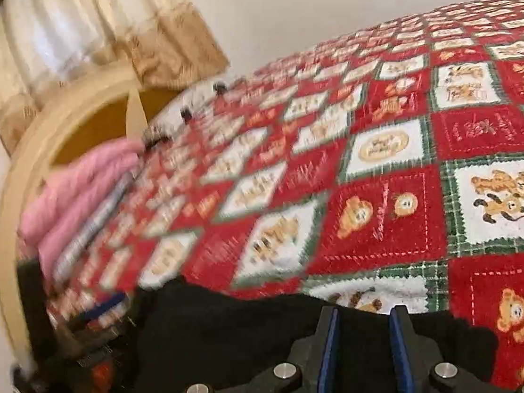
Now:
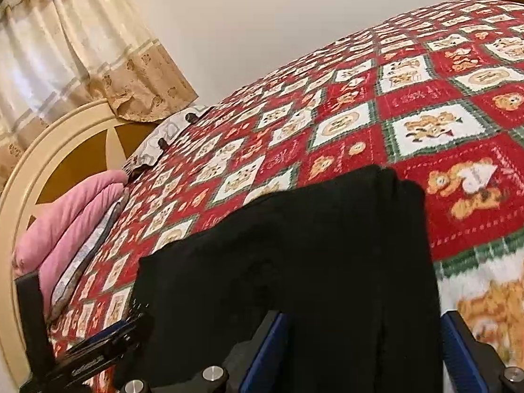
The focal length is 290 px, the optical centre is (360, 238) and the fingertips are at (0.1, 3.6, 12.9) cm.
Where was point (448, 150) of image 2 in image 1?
out of view
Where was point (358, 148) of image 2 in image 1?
[407, 204]
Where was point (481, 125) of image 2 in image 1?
out of view
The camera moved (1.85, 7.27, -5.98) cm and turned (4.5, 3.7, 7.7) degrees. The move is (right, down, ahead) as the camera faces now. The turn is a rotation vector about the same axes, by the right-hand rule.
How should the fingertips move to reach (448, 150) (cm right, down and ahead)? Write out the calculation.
Match in image 1: out of view, so can't triangulate
Estimated depth ~ 20.2 cm
Right of the camera ~ 6.6 cm
Down from the camera ~ -6.6 cm
Offset = (right, down, depth) - fingertips = (6.6, -6.6, 20.2) - (0.1, 3.6, 12.9) = (6.5, -10.2, 7.3) cm
Between the fingers? no
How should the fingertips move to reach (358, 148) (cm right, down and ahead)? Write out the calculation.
Match in image 1: (407, 204)
Lens distortion: small
With the camera's turn undone = (407, 204) rotated by (-4.5, -3.7, -7.7) degrees = (384, 222)
Shift in y = 222 - 148 = 74 px
Pixels from centre = 222 - 238 = -16 px
Depth = (focal length * move down - pixels from centre * move ahead) / shift = (290 * 7.27 - (-16) * (-5.98)) / 74 = (2108.3 - 95.68) / 74 = 2012.62 / 74 = 27.2 cm
Right of the camera ~ -0.2 cm
Down from the camera ~ -8.8 cm
Offset = (right, down, depth) - fingertips = (-0.2, -8.8, 27.2) - (0.1, 3.6, 12.9) = (-0.3, -12.4, 14.3) cm
Between the fingers? no
